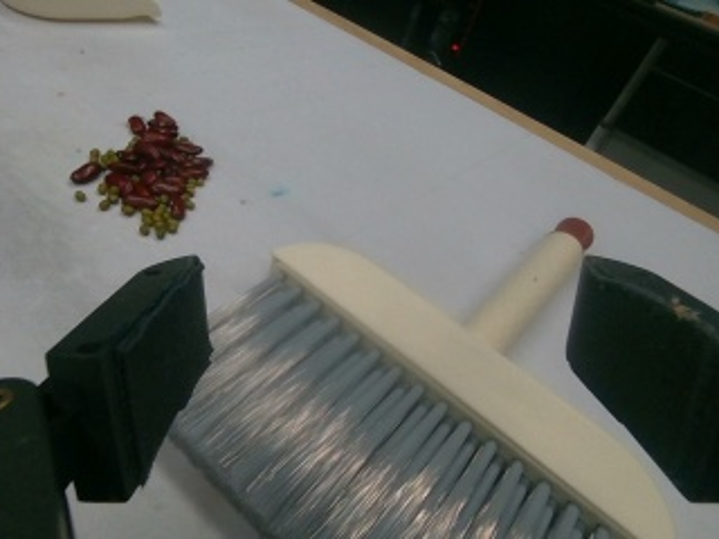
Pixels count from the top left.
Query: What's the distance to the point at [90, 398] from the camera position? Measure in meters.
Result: Roughly 0.06 m from the viewpoint.
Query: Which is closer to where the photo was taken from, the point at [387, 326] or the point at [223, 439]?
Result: The point at [223, 439] is the nearer one.
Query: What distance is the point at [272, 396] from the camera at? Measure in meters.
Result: Depth: 0.15 m.
